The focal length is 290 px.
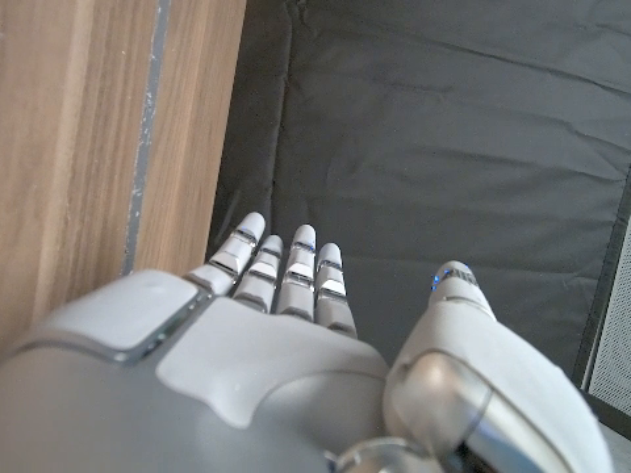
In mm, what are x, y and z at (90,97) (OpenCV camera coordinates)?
(-127, -72, 172)

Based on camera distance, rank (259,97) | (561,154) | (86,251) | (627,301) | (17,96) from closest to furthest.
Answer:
(17,96) < (86,251) < (259,97) < (561,154) < (627,301)

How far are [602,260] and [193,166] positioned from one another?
2.802ft

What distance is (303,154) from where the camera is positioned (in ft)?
1.743

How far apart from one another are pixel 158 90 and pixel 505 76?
620 millimetres

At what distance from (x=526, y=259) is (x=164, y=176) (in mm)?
689

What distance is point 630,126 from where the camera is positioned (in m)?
0.615

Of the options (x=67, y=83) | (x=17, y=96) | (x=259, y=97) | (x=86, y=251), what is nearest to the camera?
(x=17, y=96)

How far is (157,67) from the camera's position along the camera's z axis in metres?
0.240

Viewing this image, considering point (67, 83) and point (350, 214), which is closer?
point (67, 83)

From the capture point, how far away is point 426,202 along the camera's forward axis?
56.9 centimetres

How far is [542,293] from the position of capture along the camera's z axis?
2.052ft

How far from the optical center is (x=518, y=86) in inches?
22.58

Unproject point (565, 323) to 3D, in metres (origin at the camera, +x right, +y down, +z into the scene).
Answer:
(0.573, 0.185, 0.641)

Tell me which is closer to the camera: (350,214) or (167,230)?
(167,230)

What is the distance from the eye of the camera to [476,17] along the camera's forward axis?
0.551m

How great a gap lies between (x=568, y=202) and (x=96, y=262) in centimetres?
81.1

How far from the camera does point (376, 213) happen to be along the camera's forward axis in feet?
1.827

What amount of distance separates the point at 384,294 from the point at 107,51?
1.702ft

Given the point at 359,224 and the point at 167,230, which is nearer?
the point at 167,230

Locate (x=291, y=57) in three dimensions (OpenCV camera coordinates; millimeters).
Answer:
(-41, -287, 519)

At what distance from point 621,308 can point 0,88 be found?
5.541ft

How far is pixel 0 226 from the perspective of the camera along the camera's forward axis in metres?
0.131
